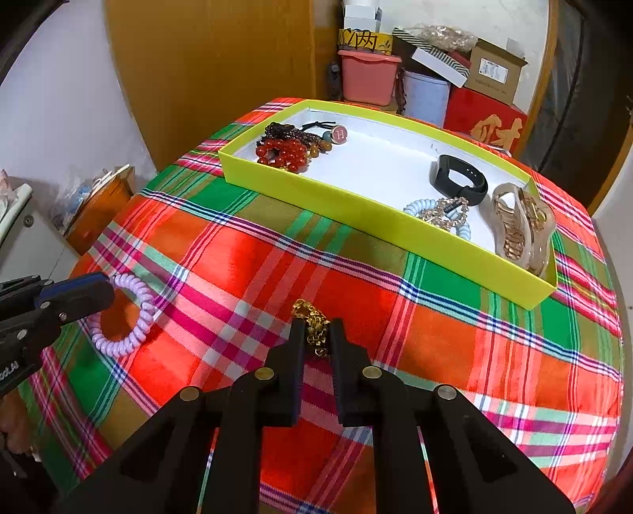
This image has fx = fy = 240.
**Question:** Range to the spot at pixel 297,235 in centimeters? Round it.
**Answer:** Depth: 16 cm.

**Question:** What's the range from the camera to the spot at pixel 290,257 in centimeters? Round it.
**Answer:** The camera is 15 cm from the spot at pixel 290,257.

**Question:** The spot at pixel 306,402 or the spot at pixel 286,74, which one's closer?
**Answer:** The spot at pixel 306,402 is closer to the camera.

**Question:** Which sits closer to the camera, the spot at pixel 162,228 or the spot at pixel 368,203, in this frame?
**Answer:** That's the spot at pixel 368,203.

